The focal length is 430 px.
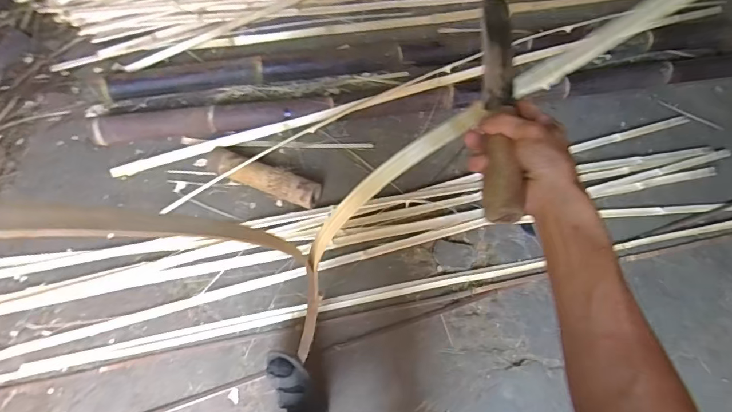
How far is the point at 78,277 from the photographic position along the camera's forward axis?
121.3 cm

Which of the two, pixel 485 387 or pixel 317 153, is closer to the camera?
pixel 485 387

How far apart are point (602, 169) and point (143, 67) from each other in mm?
1491

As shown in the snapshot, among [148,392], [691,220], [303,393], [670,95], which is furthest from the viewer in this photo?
[670,95]

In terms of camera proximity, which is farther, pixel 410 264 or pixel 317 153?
pixel 317 153

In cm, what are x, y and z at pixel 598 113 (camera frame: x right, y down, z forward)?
(76.2, -30.2, 138.9)

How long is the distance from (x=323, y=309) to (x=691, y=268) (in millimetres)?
1064

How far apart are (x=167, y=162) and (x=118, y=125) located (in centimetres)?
18.1

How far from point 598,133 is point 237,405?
1343mm

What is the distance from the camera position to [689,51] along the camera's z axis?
140.2 cm

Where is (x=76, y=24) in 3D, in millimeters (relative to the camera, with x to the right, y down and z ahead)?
(-924, -581, 1473)

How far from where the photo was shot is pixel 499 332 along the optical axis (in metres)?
1.118

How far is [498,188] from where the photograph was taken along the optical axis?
0.354 m

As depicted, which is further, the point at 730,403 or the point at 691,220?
the point at 691,220

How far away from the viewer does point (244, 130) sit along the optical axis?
1.365 meters

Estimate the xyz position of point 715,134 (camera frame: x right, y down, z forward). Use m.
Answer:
(1.121, -0.228, 1.334)

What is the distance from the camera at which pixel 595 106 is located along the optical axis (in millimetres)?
1390

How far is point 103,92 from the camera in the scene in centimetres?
137.5

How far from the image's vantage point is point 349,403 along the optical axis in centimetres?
106.5

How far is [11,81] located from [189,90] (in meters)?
0.627

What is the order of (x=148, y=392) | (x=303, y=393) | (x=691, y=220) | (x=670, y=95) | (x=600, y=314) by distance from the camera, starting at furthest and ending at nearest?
(x=670, y=95)
(x=691, y=220)
(x=148, y=392)
(x=303, y=393)
(x=600, y=314)

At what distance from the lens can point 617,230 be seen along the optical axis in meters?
1.247

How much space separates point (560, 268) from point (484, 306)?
886 mm
